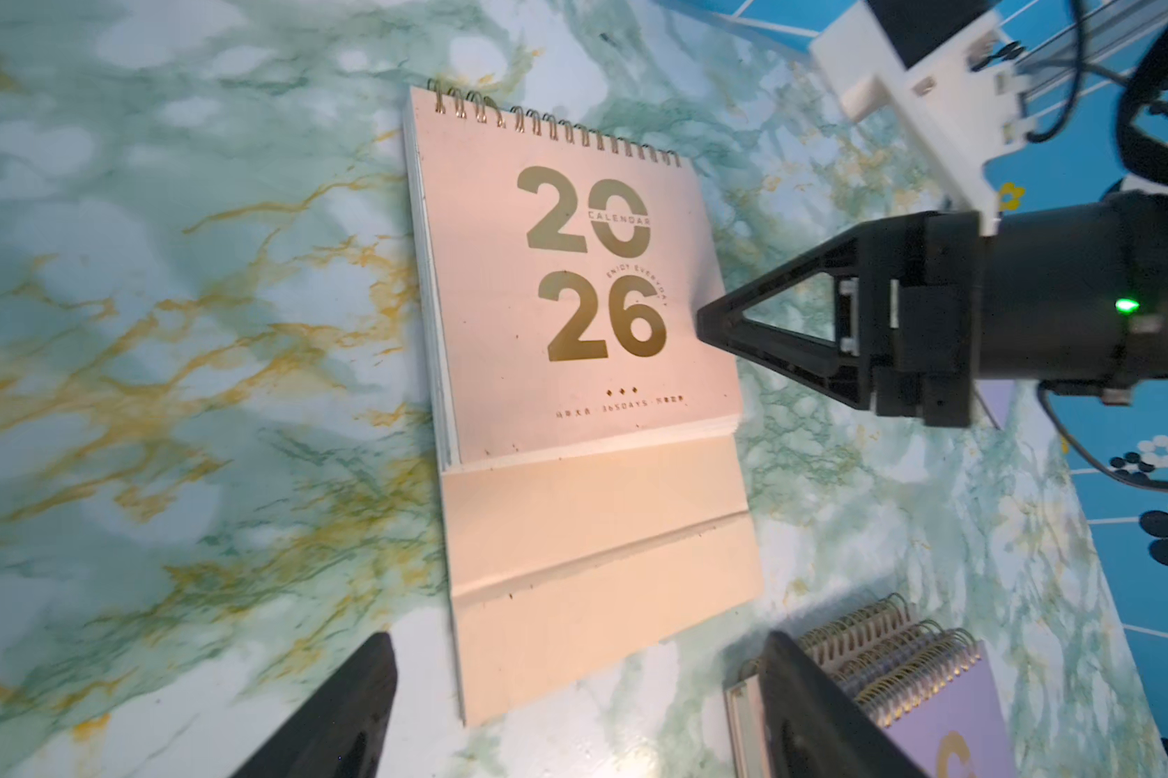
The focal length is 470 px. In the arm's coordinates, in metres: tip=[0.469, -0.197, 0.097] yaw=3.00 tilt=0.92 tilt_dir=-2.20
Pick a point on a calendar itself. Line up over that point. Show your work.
Calendar itself: pixel (586, 407)
Spot straight below the gripper: (449, 616)
Gap right in the picture ≈ 0.048 m
Gap up in the picture ≈ 0.073 m
Picture right, in the arm's axes = (cos(yaw), sin(yaw)) = (cos(3.00), sin(3.00)) = (-0.990, 0.141)
Picture up, in the arm's axes = (-sin(yaw), cos(yaw)) = (-0.141, -0.990)
Move = gap right × picture right + gap up × picture up = 0.048 × (-0.990, 0.141) + 0.073 × (-0.141, -0.990) = (-0.058, -0.066) m
Goal = tip + move = (0.469, -0.197) + (-0.058, -0.066) = (0.411, -0.263) m
Length of the move = √((-0.058)² + (-0.066)²) = 0.088 m
Lined up to begin with (within 0.02 m)? 0.088 ≥ 0.02, so no
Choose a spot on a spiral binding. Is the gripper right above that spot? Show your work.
Spiral binding: pixel (558, 129)
Spot straight below the gripper: (449, 616)
Gap right in the picture ≈ 0.031 m
Gap up in the picture ≈ 0.197 m
Picture right, in the arm's axes = (cos(yaw), sin(yaw)) = (cos(3.00), sin(3.00)) = (-0.990, 0.141)
Picture up, in the arm's axes = (-sin(yaw), cos(yaw)) = (-0.141, -0.990)
Move = gap right × picture right + gap up × picture up = 0.031 × (-0.990, 0.141) + 0.197 × (-0.141, -0.990) = (-0.058, -0.191) m
Goal = tip + move = (0.469, -0.197) + (-0.058, -0.191) = (0.411, -0.388) m
Length of the move = √((-0.058)² + (-0.191)²) = 0.200 m
Lined up (within 0.02 m)? 0.200 ≥ 0.02, so no
